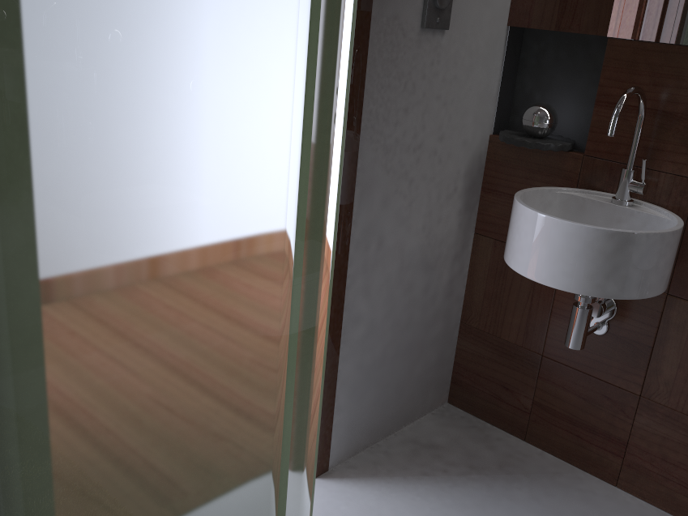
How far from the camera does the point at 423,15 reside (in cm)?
182

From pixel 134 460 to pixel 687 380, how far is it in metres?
1.77

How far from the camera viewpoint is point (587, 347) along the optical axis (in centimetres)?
212

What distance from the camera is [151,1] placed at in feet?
1.52

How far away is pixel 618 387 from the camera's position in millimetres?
2077

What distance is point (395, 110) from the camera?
185 cm

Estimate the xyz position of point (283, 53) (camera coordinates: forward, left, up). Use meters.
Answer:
(0.56, 0.05, 0.16)

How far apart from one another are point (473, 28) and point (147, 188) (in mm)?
1684

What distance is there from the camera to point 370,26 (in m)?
1.70

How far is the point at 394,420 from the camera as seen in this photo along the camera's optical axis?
230cm

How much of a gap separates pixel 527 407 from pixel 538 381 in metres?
0.11

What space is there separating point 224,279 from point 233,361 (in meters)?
0.08

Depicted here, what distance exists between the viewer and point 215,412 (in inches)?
24.1

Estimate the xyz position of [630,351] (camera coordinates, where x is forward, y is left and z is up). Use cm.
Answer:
(203, -82, -27)

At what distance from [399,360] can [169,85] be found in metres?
1.80

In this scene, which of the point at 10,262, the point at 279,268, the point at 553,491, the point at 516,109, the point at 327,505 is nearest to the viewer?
the point at 10,262

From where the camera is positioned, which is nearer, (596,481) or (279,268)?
(279,268)

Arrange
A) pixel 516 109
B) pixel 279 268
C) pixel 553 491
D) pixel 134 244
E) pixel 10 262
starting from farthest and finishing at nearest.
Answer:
pixel 516 109 > pixel 553 491 > pixel 279 268 > pixel 134 244 > pixel 10 262

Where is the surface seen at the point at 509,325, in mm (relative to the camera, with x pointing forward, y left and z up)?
(2296, -532, -217)

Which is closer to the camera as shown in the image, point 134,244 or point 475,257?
point 134,244

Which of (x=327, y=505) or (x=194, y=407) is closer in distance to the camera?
(x=194, y=407)

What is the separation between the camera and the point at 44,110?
434 millimetres

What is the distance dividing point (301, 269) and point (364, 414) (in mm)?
1591
